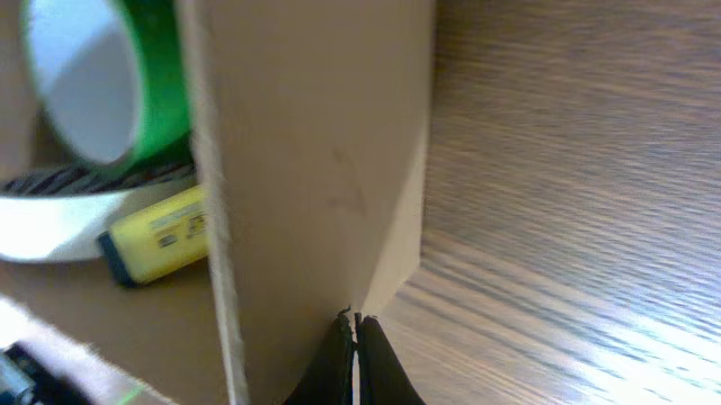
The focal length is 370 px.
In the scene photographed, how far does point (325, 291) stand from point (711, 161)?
11.7 centimetres

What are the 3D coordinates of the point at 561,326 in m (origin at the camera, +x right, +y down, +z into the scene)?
(0.078, 0.048, 0.138)

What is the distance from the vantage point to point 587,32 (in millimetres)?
111

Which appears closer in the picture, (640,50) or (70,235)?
(640,50)

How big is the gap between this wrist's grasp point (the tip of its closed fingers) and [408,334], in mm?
87

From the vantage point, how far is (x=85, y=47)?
0.137m

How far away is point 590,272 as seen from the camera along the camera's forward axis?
128 mm

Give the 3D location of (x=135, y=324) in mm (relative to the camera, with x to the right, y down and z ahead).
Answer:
(-73, 41, 119)

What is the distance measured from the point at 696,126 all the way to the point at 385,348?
0.110 metres

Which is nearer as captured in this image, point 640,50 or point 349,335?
point 349,335

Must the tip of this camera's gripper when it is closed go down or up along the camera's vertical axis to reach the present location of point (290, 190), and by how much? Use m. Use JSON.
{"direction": "up", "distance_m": 0.037}

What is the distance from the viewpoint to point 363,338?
0.079 meters

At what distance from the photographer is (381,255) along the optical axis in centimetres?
12.4

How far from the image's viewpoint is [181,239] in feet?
0.426

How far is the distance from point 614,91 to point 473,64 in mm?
44

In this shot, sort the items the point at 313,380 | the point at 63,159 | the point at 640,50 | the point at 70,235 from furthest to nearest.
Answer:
1. the point at 63,159
2. the point at 70,235
3. the point at 640,50
4. the point at 313,380

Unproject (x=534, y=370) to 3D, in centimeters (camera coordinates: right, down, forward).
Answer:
(7.2, 6.9, 14.8)

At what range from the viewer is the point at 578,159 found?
121 mm

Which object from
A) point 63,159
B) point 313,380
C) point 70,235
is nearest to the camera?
point 313,380

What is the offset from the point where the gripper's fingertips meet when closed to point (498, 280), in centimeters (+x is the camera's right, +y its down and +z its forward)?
(5.6, -0.3, 5.0)

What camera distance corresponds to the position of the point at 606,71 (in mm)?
111

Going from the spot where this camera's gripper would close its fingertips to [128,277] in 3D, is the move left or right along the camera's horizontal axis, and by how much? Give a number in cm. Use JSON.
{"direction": "left", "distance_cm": 8.0}

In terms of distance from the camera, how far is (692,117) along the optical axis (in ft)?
0.344

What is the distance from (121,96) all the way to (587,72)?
0.163m

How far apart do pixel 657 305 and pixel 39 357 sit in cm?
62.2

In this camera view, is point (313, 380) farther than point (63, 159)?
No

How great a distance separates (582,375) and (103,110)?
214 millimetres
